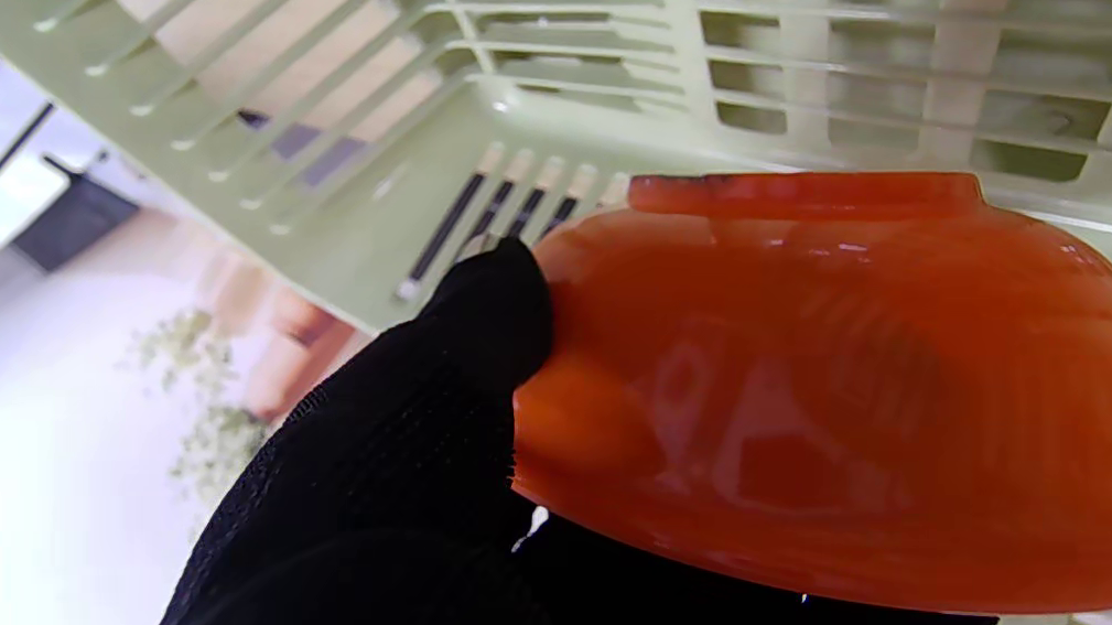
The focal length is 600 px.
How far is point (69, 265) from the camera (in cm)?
73.2
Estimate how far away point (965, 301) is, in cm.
9.1
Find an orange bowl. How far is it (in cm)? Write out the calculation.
Position in the image: (860, 401)
Opposite edges: (884, 173), (884, 604)
Size in the image = 604 - 173 = 431 px
True size ≈ 6.7 cm
Depth = focal length · true size / size in the image = 600 · 6.7 / 431 = 9.3 cm
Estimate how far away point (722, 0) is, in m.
0.205
